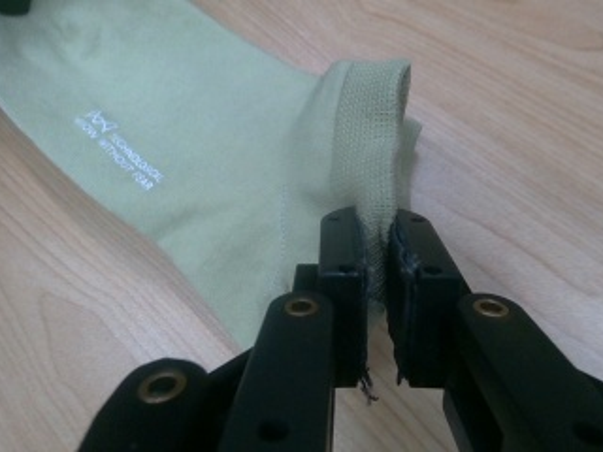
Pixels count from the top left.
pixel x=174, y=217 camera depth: 0.118 meters.
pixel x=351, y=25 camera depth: 0.181 meters.
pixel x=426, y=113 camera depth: 0.160 meters.
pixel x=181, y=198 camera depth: 0.119 meters.
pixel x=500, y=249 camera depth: 0.138 meters.
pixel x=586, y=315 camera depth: 0.126 meters.
